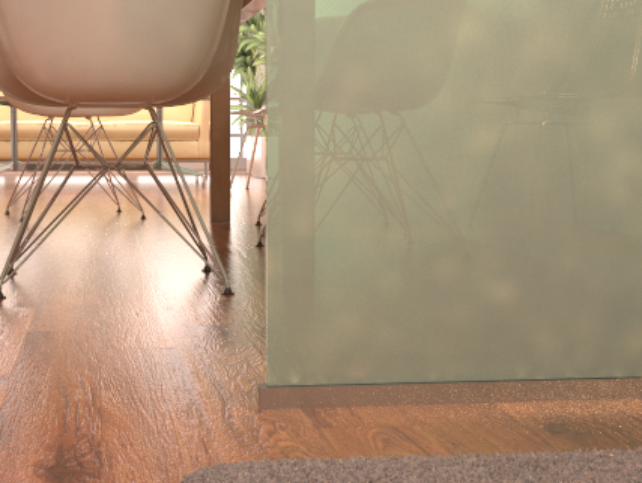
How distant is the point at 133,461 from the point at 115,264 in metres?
2.12

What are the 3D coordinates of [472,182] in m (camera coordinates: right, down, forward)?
(0.19, -0.07, 1.69)

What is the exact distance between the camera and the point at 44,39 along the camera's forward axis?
2753 millimetres

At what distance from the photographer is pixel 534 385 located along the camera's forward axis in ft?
5.65

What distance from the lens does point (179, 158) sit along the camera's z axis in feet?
31.0

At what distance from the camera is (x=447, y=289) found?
1700mm

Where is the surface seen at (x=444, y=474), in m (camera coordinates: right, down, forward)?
(0.12, 0.22, 1.26)

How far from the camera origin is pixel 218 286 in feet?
9.78

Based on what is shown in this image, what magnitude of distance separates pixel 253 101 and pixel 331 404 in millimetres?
8888

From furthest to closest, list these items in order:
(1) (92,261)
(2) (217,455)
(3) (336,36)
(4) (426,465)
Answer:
(1) (92,261) > (3) (336,36) > (2) (217,455) > (4) (426,465)

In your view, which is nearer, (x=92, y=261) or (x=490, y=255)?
(x=490, y=255)

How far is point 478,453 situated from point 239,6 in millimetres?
1918

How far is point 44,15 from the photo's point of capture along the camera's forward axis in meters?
2.74

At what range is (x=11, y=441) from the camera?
1.48 meters

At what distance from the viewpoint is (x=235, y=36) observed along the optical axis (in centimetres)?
319

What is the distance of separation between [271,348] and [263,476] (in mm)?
411

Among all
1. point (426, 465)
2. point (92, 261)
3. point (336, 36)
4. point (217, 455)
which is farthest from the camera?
point (92, 261)

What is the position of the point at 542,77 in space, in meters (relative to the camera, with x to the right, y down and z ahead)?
(0.28, -0.21, 1.70)

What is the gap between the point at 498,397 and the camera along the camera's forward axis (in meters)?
1.71

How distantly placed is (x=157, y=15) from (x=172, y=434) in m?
1.42

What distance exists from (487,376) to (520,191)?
242 mm

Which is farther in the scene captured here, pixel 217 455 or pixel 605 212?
pixel 605 212

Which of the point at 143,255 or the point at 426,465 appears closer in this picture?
the point at 426,465
